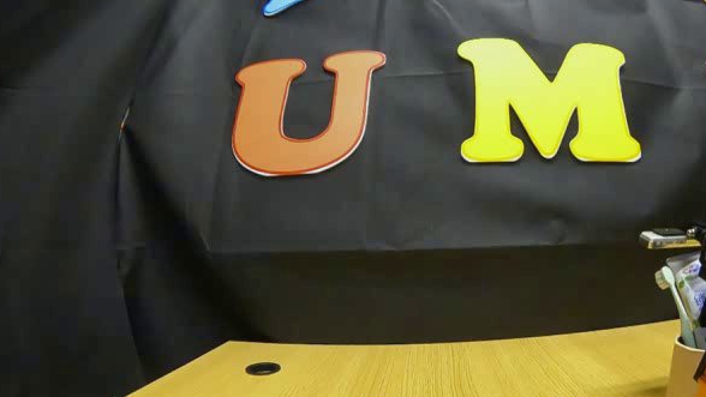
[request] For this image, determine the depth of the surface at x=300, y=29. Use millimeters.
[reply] ~750 mm
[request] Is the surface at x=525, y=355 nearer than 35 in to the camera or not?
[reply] yes
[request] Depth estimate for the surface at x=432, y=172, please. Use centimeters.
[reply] ~63.8 cm
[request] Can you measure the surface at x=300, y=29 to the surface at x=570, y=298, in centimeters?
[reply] ~80.7 cm
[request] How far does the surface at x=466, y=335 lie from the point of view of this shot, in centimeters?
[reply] ~58.9 cm
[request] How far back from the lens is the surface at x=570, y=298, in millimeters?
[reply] ~559 mm
